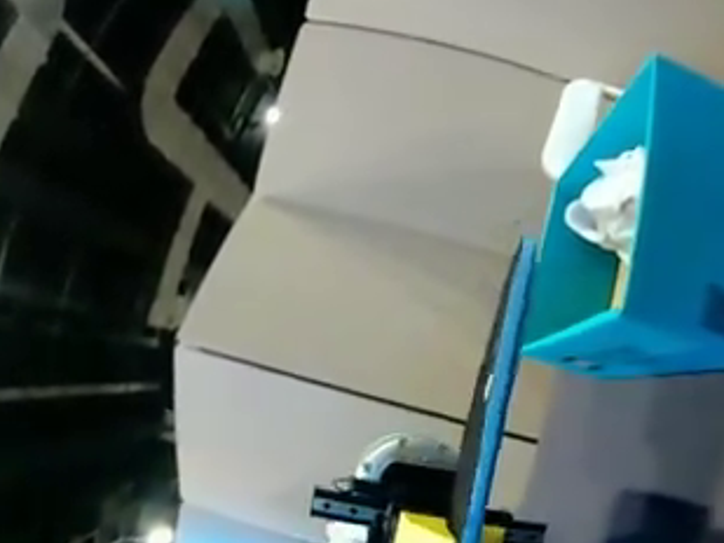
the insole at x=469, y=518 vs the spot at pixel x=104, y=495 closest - the insole at x=469, y=518
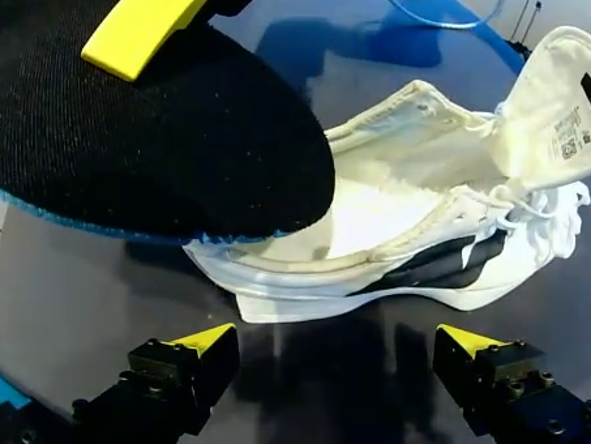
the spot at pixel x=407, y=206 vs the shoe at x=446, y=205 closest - the shoe at x=446, y=205
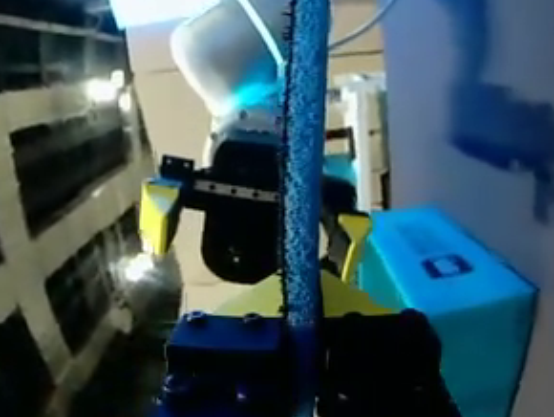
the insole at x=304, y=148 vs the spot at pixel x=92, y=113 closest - the insole at x=304, y=148
